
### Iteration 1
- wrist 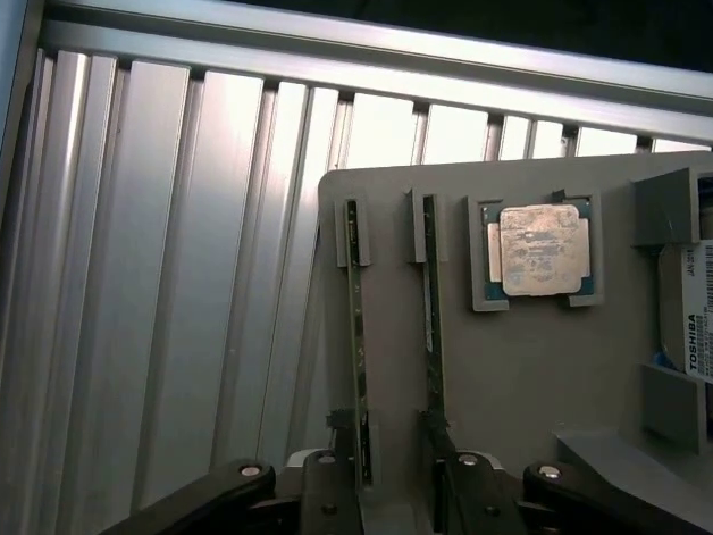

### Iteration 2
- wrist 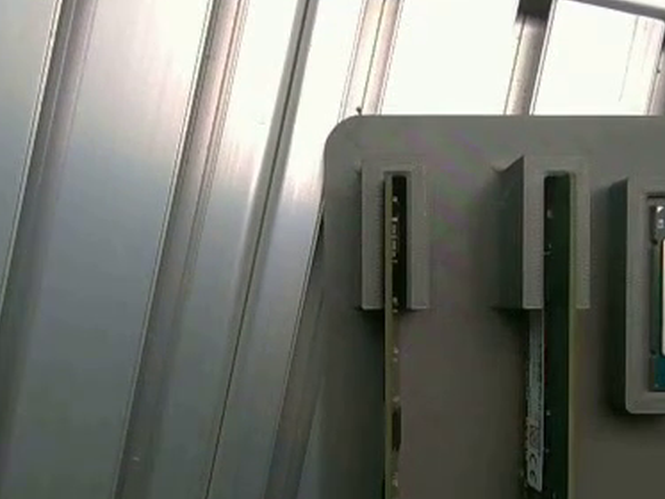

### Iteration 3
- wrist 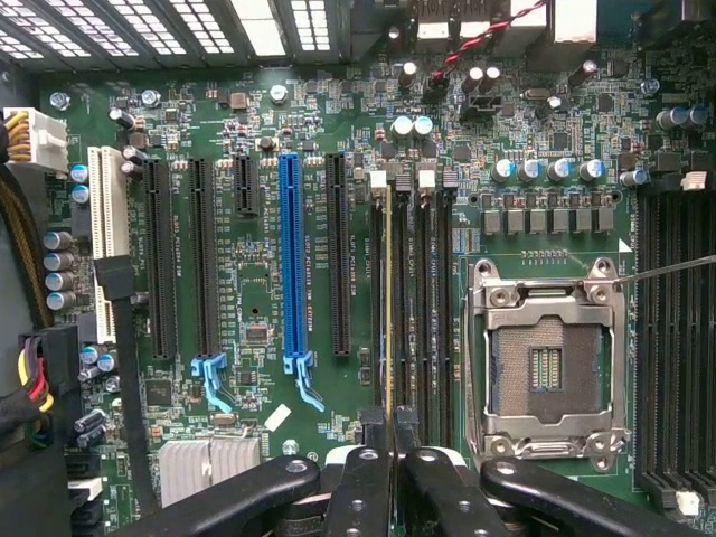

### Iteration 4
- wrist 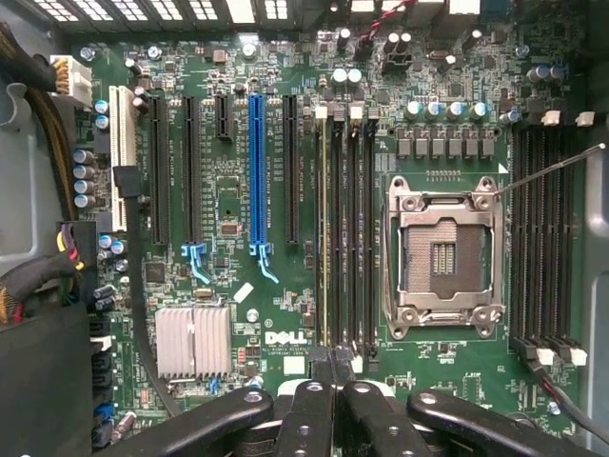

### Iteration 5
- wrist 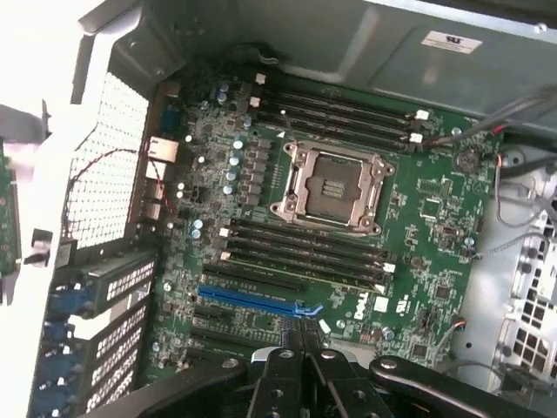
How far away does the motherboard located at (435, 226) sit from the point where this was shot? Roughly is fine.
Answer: Roughly 32 cm
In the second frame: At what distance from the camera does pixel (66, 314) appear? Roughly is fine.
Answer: Roughly 19 cm
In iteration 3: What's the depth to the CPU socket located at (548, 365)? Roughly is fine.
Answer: Roughly 21 cm
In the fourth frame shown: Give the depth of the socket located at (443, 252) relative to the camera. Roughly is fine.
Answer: Roughly 24 cm
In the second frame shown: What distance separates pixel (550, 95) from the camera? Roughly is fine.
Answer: Roughly 19 cm
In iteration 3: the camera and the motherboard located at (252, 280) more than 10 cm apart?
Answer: Yep
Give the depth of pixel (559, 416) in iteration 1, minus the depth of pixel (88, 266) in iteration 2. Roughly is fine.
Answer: 4 cm
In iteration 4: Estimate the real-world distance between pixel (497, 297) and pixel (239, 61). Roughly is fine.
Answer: Roughly 22 cm
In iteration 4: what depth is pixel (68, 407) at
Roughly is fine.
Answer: Roughly 20 cm
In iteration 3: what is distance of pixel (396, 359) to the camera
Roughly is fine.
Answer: Roughly 21 cm
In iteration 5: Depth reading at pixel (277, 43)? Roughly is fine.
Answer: Roughly 27 cm
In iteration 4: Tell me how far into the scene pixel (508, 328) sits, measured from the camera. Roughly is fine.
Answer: Roughly 24 cm
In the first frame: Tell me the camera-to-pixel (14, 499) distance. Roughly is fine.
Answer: Roughly 24 cm
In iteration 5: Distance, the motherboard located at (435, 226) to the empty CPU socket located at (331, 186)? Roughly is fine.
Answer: Roughly 10 cm
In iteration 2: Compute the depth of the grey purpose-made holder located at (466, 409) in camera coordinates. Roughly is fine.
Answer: Roughly 18 cm
